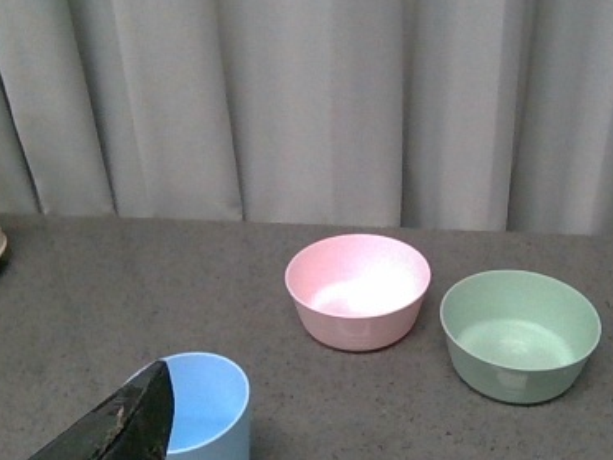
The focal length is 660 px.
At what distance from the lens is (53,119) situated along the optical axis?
0.677 meters

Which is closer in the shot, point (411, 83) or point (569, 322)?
point (569, 322)

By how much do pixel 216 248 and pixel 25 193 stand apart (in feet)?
0.779

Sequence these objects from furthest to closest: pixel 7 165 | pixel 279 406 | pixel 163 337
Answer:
pixel 7 165, pixel 163 337, pixel 279 406

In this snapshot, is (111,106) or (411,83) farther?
(111,106)

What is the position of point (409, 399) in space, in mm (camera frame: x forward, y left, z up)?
(475, -76, -124)

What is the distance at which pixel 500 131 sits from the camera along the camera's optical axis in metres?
0.626

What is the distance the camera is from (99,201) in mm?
746

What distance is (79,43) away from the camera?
0.662 m

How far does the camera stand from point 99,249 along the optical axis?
68.9 cm

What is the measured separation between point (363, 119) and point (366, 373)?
0.255 m

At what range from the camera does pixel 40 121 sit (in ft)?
2.230

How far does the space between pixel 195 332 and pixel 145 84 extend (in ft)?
0.799

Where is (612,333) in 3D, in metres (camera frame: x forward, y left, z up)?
(0.521, -0.254, -0.087)

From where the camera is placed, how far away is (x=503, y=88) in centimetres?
60.3

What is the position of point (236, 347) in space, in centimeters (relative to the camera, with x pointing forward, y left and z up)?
(54.2, 5.6, -9.5)

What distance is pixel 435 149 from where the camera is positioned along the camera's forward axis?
0.669 metres

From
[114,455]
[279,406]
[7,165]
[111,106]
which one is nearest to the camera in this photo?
[114,455]

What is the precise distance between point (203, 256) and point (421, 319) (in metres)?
0.233

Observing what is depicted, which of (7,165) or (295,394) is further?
(7,165)

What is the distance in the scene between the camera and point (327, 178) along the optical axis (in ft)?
2.249

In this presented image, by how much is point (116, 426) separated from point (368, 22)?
551 millimetres

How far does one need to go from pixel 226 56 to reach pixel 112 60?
11.1 cm
